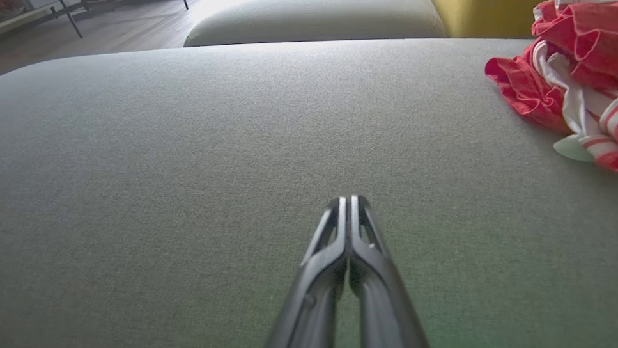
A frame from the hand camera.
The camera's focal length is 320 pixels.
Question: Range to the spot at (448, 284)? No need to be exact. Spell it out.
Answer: Seventeen centimetres

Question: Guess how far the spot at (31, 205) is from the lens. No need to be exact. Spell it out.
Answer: Twenty-six centimetres

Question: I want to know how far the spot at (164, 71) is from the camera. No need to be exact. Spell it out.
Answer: Forty-one centimetres

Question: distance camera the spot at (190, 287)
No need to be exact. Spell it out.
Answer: Nineteen centimetres

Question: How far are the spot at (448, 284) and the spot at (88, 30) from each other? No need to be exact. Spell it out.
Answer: Two hundred fifty-three centimetres

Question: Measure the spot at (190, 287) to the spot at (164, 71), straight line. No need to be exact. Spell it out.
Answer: Thirty-one centimetres

